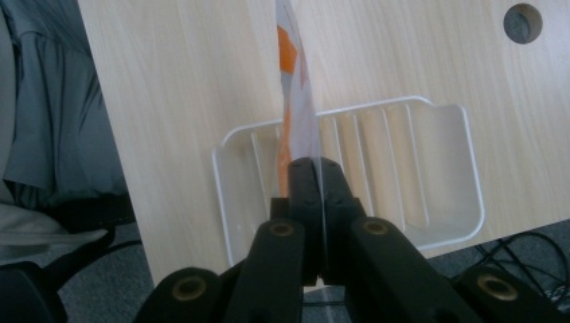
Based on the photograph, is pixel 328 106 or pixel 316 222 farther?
pixel 328 106

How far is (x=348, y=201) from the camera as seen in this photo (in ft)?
0.282

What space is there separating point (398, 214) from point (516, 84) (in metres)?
0.222

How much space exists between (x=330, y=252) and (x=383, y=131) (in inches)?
11.67

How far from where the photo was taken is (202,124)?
0.345m

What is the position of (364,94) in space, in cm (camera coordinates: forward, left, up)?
(35.3, -9.7, 8.0)

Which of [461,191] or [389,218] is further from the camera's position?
[389,218]

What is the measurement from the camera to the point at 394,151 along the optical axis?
0.352 metres

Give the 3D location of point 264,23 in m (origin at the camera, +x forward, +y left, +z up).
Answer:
(0.346, 0.024, 0.163)

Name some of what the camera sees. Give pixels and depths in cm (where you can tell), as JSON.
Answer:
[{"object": "pouch", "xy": [297, 101]}, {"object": "tray", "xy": [430, 135], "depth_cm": 32.7}]

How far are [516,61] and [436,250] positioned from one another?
0.844ft

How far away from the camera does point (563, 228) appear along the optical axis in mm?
988

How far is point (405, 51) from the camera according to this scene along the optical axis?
1.164ft

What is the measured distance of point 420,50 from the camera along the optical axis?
356mm

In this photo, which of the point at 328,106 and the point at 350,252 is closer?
the point at 350,252

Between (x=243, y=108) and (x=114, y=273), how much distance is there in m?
0.925

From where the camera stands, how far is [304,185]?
0.095 meters

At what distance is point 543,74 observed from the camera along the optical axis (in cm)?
36.5
